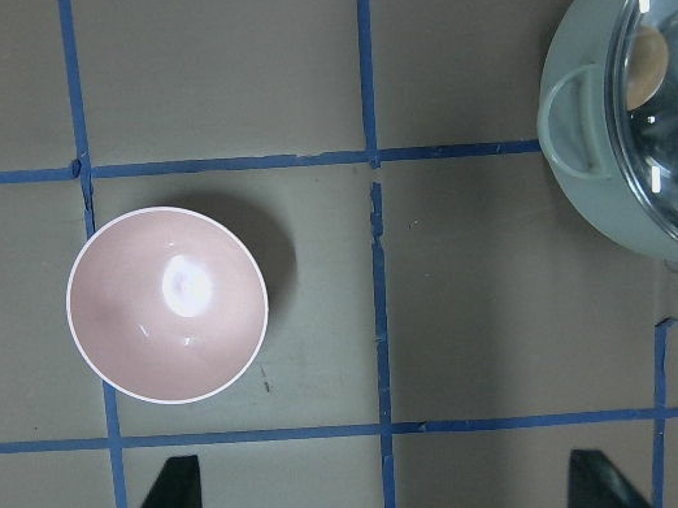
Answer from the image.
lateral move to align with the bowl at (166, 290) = 0.152 meters left.
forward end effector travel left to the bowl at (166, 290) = 0.344 meters.
